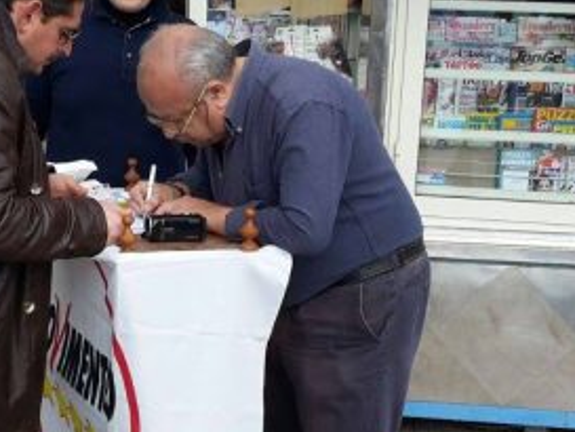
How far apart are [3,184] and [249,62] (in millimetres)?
632

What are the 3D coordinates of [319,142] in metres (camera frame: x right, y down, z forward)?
(0.06, -0.15, 2.14)

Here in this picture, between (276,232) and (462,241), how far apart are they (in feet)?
5.41

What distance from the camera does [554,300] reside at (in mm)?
3595

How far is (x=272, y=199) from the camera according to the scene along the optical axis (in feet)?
7.48

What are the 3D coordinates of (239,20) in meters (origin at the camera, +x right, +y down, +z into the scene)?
(-0.16, -0.63, 3.45)

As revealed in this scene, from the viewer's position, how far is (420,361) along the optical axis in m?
3.63

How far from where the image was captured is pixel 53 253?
1947 millimetres

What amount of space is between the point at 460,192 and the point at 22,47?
7.28 feet

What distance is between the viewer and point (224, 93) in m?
2.23

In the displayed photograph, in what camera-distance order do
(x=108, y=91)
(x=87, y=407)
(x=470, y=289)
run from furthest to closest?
1. (x=470, y=289)
2. (x=108, y=91)
3. (x=87, y=407)

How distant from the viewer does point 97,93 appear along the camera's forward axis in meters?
2.95

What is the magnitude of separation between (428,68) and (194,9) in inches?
38.2

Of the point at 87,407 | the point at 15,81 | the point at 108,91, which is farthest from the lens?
the point at 108,91

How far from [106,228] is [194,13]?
1431mm

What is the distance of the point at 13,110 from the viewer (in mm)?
1923

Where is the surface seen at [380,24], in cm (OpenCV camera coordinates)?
(29, -60, 346)

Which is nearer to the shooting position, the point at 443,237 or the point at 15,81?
the point at 15,81

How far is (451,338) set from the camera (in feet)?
11.9

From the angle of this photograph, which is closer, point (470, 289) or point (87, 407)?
point (87, 407)

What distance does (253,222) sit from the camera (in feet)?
6.97

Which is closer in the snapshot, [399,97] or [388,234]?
[388,234]

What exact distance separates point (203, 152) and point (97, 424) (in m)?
0.68
